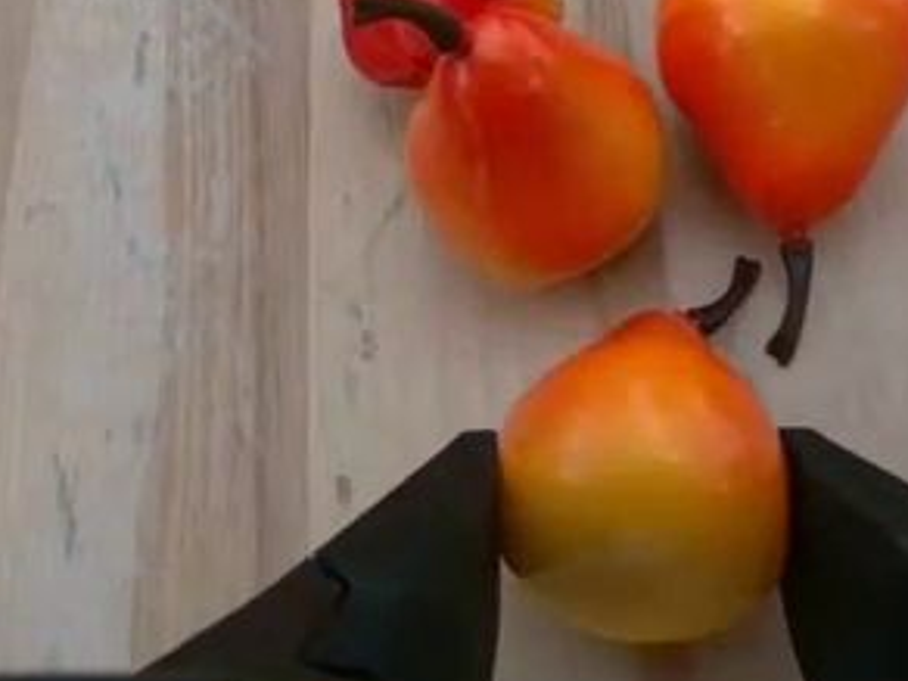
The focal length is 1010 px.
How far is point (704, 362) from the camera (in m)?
0.100
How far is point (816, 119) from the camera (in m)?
0.112
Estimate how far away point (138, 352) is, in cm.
13.4
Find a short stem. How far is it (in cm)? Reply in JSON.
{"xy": [719, 309], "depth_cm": 12.4}
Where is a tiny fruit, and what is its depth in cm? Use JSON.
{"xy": [794, 1], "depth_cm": 10.8}
